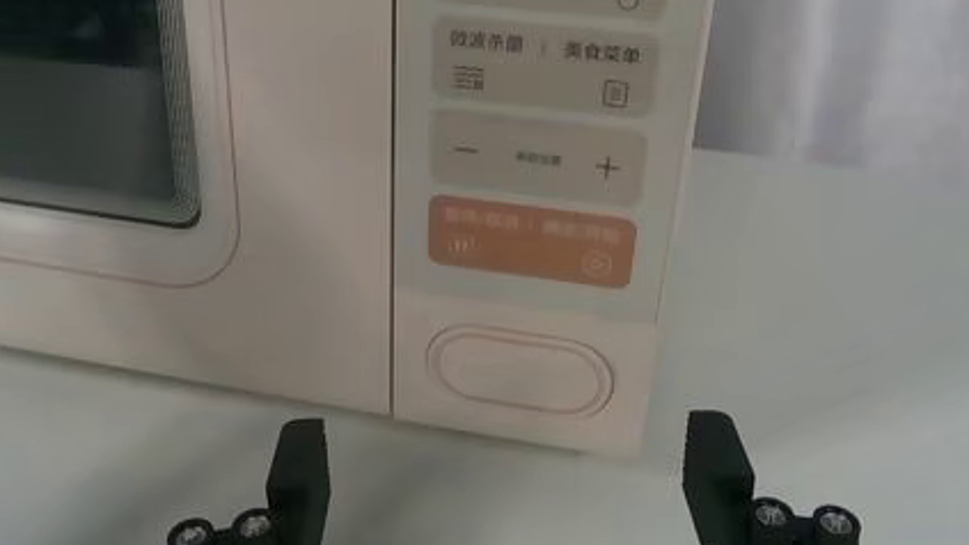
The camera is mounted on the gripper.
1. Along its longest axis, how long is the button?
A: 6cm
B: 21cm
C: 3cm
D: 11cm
A
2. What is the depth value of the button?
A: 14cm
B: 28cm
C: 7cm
B
